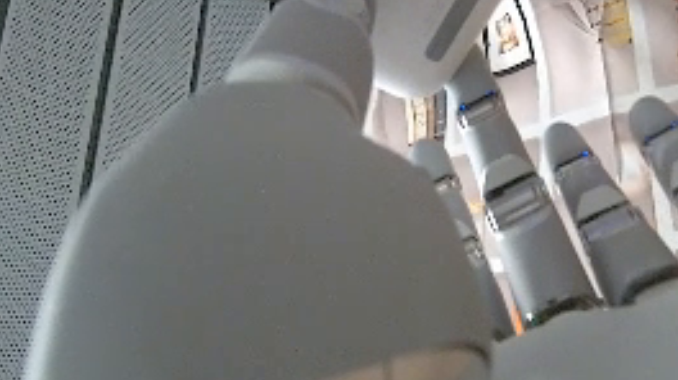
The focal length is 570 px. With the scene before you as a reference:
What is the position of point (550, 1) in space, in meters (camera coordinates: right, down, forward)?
(0.270, -0.222, 0.681)

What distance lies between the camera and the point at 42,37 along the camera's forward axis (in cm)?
131.1

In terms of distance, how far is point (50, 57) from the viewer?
1.319m

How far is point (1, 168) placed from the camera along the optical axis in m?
1.253

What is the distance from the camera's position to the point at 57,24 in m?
1.330

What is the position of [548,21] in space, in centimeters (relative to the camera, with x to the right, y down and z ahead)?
(26.6, -19.7, 68.1)

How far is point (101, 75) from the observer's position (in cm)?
138.5

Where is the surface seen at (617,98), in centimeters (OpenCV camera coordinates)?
(31.8, -9.6, 59.8)

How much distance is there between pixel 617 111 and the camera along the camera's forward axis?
0.597m

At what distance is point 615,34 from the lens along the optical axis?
612 mm

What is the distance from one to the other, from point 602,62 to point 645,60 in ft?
0.168

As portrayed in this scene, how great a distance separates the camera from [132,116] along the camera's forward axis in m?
1.423

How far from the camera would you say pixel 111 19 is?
4.609 ft
